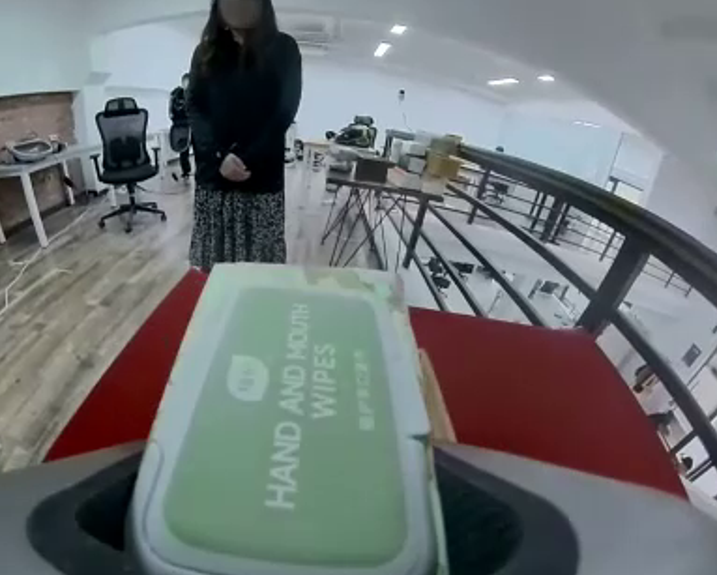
Give the pixel coordinates of a packet. Write "absent" for anything that's not in the picture.
(287, 433)
What's the range from the camera to the patterned skirt (cm)? Write "absent" for anything that's not in the picture.
Estimated at 111.4 cm.
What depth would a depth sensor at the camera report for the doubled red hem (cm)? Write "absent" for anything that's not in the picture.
absent
